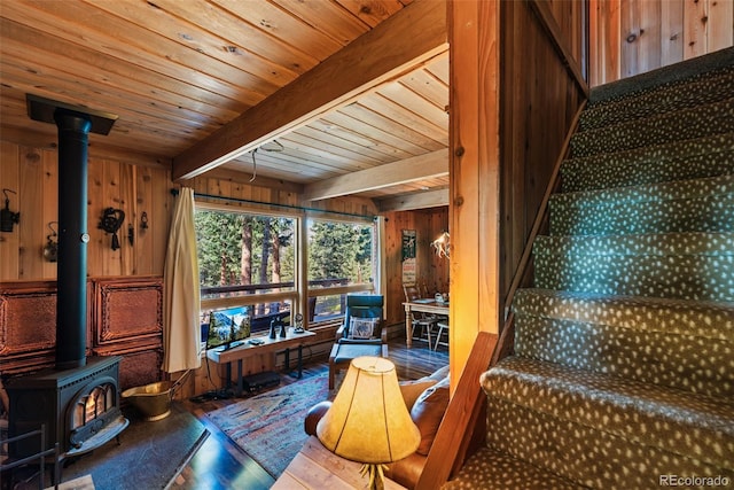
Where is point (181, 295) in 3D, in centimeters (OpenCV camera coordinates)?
(-179, 49, 312)

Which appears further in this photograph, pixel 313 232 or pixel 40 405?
pixel 313 232

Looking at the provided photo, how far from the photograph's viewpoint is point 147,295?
302 centimetres

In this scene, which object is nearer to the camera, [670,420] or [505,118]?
[670,420]

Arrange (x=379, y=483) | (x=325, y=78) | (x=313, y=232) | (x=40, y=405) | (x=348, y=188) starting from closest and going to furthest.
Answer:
(x=379, y=483) < (x=325, y=78) < (x=40, y=405) < (x=348, y=188) < (x=313, y=232)

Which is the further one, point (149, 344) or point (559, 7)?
point (149, 344)

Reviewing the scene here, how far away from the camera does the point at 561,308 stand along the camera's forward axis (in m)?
1.00

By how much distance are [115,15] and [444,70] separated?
1.41 m

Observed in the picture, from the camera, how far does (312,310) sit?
456 cm

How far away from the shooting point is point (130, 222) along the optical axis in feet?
9.69

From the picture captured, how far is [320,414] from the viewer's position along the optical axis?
5.82 feet

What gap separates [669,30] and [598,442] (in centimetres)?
288

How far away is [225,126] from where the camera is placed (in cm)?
230

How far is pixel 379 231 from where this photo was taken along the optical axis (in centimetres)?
548

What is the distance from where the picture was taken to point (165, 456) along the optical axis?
2283mm

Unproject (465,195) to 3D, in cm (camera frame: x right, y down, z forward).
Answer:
(32, -16, 106)

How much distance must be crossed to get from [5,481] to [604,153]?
3.90 meters

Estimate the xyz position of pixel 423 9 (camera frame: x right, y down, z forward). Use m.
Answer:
(0.20, -0.84, 1.15)

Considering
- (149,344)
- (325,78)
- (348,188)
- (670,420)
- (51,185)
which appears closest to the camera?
(670,420)

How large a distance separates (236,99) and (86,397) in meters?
2.23

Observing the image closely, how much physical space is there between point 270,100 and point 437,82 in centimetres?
95

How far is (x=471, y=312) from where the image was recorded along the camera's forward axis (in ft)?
3.40

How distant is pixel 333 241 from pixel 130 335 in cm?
270
